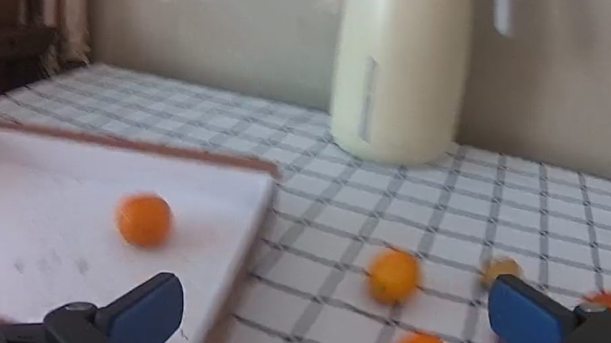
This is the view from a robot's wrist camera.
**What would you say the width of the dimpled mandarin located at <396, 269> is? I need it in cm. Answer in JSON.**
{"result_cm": 3.2}

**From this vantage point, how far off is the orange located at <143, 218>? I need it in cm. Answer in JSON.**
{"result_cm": 32.0}

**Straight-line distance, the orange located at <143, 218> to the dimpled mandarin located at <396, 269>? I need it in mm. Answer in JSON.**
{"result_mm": 171}

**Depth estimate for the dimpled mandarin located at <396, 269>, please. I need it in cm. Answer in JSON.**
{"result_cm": 30.4}

